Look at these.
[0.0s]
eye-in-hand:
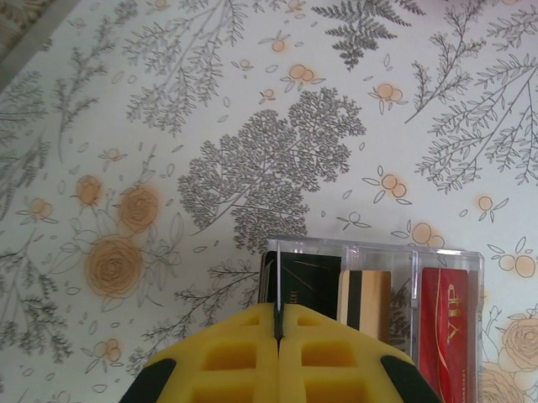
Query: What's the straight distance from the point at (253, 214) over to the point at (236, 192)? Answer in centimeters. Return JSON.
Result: {"answer_cm": 1.8}
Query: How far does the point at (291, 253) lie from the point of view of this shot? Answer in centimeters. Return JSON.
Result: {"answer_cm": 14.9}
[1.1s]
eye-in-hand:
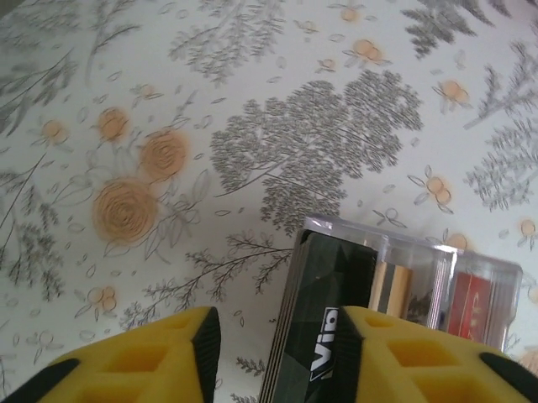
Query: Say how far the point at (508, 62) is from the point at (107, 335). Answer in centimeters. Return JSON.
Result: {"answer_cm": 29.4}
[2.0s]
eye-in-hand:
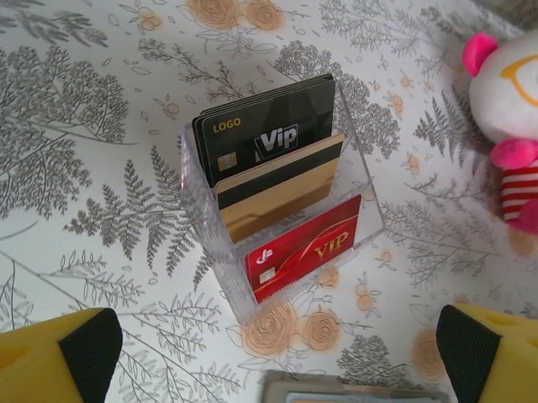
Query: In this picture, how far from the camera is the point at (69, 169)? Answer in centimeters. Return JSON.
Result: {"answer_cm": 19.1}
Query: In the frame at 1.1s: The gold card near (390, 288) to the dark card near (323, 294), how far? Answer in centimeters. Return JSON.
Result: {"answer_cm": 2.9}
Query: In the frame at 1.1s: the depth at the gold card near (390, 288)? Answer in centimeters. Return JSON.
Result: {"answer_cm": 13.6}
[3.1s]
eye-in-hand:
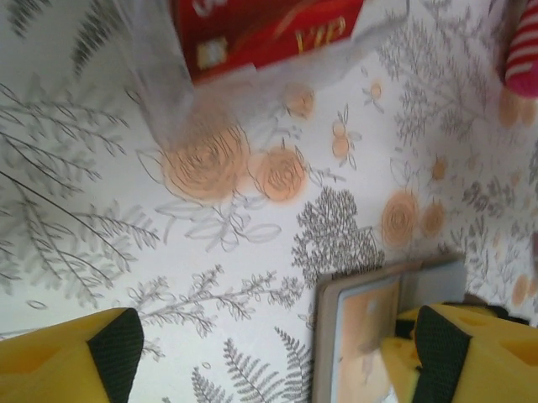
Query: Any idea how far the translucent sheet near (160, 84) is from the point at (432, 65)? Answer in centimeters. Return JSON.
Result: {"answer_cm": 18.6}
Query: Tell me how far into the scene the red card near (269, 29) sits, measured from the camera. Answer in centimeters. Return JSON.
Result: {"answer_cm": 11.3}
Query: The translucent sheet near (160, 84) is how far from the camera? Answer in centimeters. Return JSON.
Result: {"answer_cm": 12.8}
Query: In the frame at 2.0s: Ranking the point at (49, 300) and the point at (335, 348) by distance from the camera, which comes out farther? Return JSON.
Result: {"answer": "point at (335, 348)"}
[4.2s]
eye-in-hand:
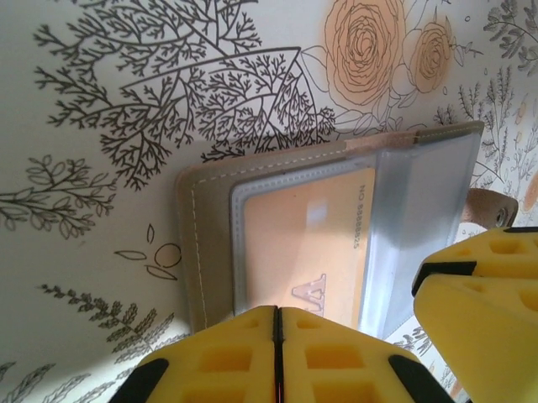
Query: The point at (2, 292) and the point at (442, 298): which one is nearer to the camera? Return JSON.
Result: {"answer": "point at (2, 292)"}
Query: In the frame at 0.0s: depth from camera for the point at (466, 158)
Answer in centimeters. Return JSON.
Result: {"answer_cm": 20.4}
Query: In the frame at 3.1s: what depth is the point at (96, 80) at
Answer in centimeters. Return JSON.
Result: {"answer_cm": 11.6}
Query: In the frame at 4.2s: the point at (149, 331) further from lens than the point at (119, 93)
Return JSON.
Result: {"answer": true}
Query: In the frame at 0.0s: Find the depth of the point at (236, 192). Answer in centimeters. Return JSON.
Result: {"answer_cm": 21.4}
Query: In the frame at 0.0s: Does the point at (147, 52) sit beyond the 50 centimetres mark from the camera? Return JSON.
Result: {"answer": false}
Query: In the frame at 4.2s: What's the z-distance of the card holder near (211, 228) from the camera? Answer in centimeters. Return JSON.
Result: {"answer_cm": 8.7}
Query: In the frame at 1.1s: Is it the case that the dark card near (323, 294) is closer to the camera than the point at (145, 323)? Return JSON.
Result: {"answer": true}
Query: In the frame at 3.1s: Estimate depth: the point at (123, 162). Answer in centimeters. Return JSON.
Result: {"answer_cm": 12.5}
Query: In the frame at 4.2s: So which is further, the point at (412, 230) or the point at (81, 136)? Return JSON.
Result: {"answer": "point at (412, 230)"}
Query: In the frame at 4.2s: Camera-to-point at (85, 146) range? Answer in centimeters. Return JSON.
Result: {"answer_cm": 6.8}
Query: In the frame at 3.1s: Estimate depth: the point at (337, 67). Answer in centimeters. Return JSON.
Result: {"answer_cm": 17.6}
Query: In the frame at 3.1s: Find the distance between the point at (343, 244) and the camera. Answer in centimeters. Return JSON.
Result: {"answer_cm": 19.9}
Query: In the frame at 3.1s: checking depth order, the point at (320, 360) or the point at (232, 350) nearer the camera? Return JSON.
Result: {"answer": "point at (232, 350)"}
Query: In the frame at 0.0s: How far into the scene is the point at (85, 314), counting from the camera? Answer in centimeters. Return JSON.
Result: {"answer_cm": 21.1}
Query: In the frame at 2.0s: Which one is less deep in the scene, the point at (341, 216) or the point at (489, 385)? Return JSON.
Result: {"answer": "point at (489, 385)"}
